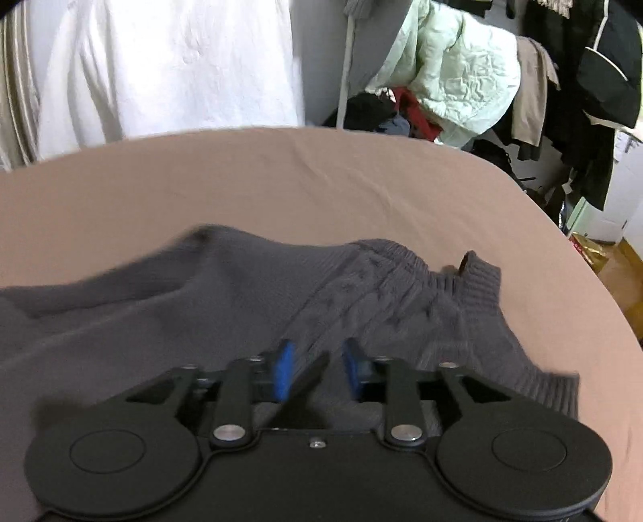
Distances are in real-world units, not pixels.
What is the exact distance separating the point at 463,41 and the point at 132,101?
854 millimetres

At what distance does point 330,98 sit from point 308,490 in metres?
0.887

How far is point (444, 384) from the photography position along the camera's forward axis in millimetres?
76

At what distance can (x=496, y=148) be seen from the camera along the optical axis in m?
0.852

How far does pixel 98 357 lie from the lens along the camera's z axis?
5.29 inches

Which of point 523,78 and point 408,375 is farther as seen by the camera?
point 523,78

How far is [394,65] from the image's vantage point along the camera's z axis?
62.0 cm

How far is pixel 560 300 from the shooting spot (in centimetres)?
24.0

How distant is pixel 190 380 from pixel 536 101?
0.981 metres

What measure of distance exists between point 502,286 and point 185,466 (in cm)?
29.1

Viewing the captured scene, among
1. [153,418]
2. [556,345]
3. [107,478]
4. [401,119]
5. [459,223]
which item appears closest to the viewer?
[107,478]

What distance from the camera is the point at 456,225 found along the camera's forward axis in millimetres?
307

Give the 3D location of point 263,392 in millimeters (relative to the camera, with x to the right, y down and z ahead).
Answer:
(-17, 36, 86)

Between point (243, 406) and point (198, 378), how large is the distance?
0.025m

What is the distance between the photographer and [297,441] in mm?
55

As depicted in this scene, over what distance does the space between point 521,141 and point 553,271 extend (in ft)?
2.227

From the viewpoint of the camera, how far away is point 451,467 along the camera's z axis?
0.143ft

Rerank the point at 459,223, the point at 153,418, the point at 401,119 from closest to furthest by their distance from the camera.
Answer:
the point at 153,418
the point at 459,223
the point at 401,119

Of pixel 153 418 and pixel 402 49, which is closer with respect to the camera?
pixel 153 418

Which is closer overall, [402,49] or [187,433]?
[187,433]

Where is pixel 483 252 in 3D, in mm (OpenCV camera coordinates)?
(177, -25, 279)

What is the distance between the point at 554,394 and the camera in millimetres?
143

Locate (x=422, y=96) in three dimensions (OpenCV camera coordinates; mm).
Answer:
(307, -526, 708)
